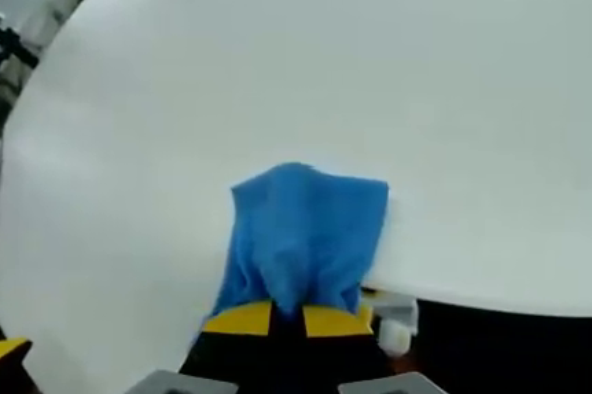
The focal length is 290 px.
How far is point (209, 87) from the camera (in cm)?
21.3
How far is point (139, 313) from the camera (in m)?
0.162
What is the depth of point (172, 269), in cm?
16.6
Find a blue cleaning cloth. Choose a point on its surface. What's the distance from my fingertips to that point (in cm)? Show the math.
Where the fingertips would meet: at (296, 292), depth: about 12.8 cm
Blue cleaning cloth: at (306, 228), depth: about 11.3 cm
Ahead = object depth - fingertip depth = 11.3 - 12.8 = -1.5 cm
Right of the fingertips: about 0.2 cm
Down from the fingertips: about -3.4 cm
Total distance = sqrt(ahead^2 + right^2 + down^2) = sqrt((-1.5)^2 + 0.2^2 + (-3.4)^2) = 3.7 cm
